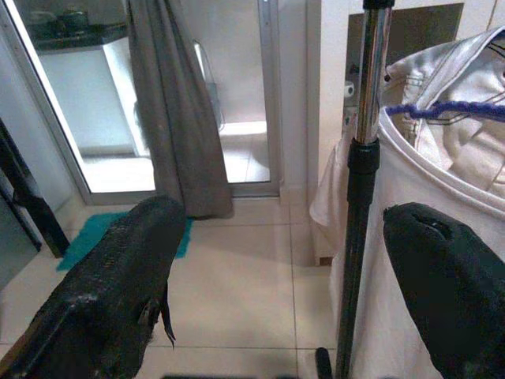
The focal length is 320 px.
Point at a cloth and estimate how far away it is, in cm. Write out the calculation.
Location: (179, 128)
Edges: (140, 116), (210, 100)
Size in the image = √((210 − 140)² + (116 − 100)²) = 72 px
Actual size ≈ 24.6 cm
Distance = focal length × actual size ÷ size in the image = 320 × 24.6 ÷ 72 = 109.3 cm
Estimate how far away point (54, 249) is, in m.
1.25
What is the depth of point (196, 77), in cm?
99.1
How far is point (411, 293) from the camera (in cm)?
8.2
